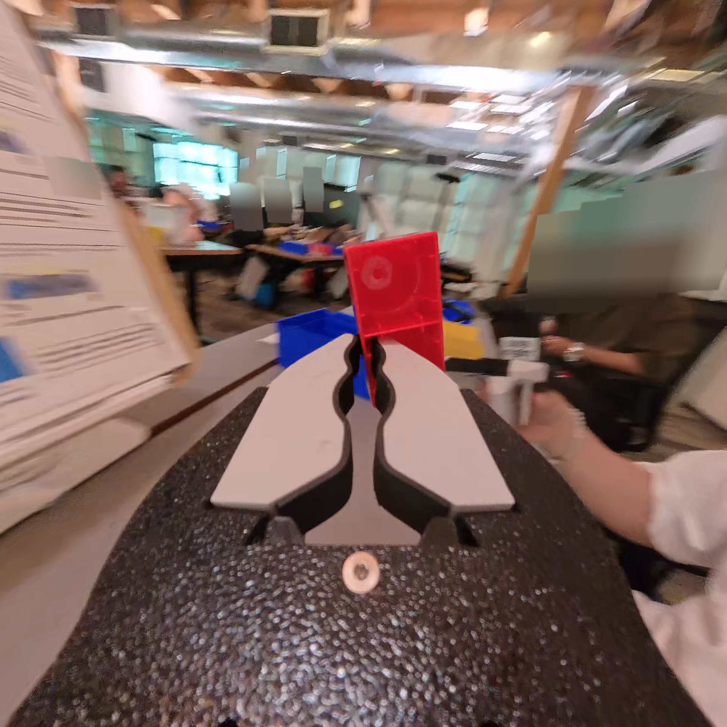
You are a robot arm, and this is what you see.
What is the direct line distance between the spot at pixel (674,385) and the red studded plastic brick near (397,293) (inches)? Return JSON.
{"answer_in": 57.3}

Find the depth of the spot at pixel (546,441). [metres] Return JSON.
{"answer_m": 0.368}

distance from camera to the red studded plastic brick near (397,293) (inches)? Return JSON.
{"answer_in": 4.3}

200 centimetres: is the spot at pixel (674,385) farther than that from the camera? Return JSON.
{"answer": false}

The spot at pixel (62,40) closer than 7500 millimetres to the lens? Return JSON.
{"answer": true}

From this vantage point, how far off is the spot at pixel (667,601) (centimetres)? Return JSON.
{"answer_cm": 103.2}

